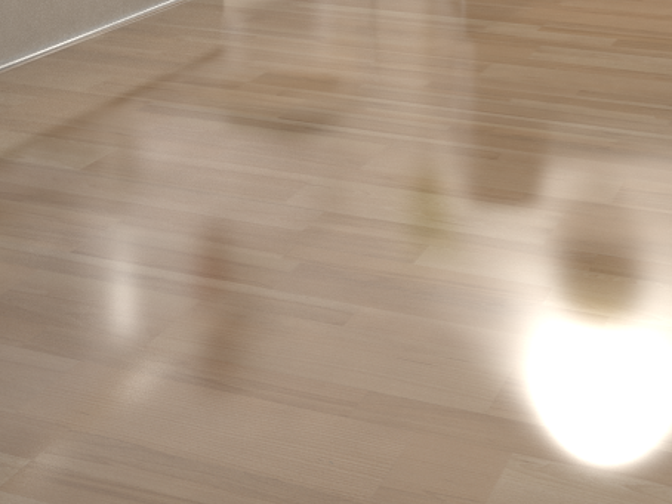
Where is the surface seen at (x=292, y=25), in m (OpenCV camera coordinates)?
(-0.08, -0.40, 2.29)

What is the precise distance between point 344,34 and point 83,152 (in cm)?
70

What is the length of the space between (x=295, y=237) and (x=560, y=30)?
1030 mm

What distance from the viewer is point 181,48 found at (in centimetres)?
215

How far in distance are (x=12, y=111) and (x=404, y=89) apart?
0.56 meters

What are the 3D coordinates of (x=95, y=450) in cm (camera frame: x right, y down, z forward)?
(-18, 14, 105)

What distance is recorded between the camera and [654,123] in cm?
178

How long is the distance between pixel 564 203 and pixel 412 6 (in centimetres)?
103

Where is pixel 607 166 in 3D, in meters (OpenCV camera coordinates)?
(0.34, -0.10, 1.62)

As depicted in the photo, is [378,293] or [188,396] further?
[378,293]

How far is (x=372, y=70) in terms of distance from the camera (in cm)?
202

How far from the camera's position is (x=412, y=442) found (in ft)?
3.44

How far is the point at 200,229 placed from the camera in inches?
56.5

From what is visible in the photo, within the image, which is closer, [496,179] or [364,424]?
[364,424]

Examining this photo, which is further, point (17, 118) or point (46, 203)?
point (17, 118)

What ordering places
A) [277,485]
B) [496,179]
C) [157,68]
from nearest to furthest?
[277,485] → [496,179] → [157,68]

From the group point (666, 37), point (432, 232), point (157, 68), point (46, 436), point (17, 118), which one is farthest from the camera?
point (666, 37)

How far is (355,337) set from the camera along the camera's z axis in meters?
1.21

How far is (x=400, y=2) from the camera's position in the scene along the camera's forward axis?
247cm

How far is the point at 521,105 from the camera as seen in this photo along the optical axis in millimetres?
1851

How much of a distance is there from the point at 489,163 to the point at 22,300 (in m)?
0.61

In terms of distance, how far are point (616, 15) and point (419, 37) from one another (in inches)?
16.6

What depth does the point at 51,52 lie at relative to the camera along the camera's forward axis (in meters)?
2.12
